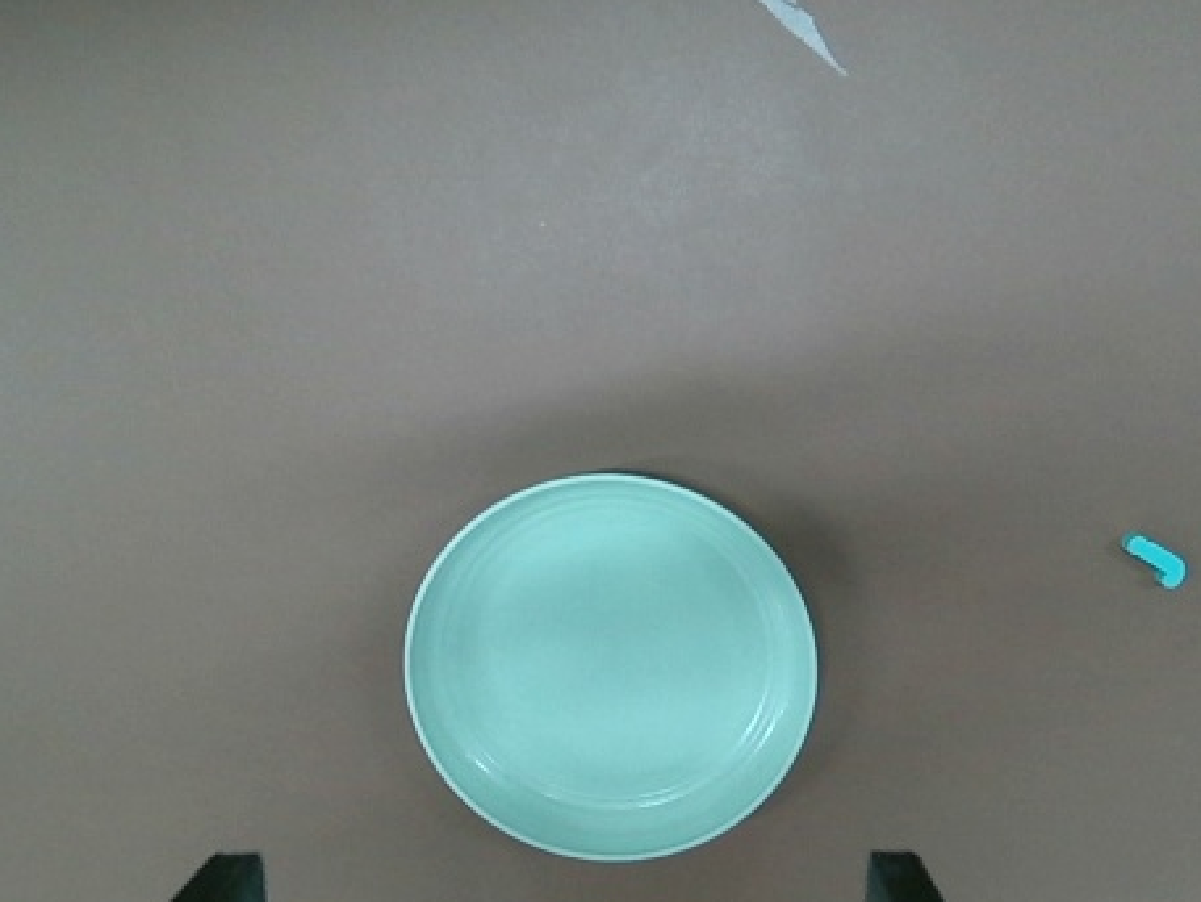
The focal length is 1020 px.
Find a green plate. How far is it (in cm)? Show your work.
Pixel: (611, 656)
Edge pixels: (406, 666), (815, 666)
Span in pixels = 815 - 406 = 409 px
Real span ~ 19.5 cm
Depth = focal length * real span / span in pixels = 1020 * 19.5 / 409 = 48.6 cm
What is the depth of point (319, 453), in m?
0.495
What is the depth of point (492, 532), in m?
0.481
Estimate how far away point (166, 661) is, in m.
0.520
